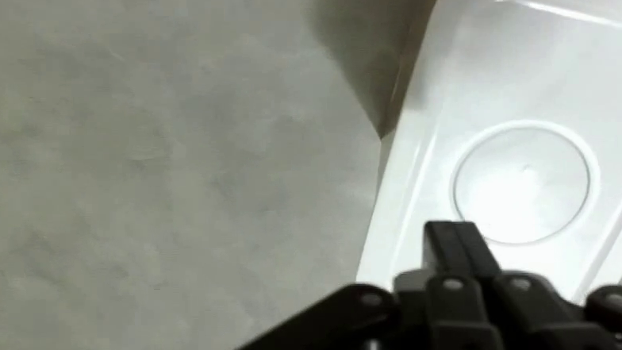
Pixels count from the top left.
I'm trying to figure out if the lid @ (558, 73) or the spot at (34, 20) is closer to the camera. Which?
lid @ (558, 73)

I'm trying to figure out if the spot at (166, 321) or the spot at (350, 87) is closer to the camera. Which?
spot at (350, 87)

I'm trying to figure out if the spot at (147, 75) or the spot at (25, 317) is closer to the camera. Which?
spot at (147, 75)

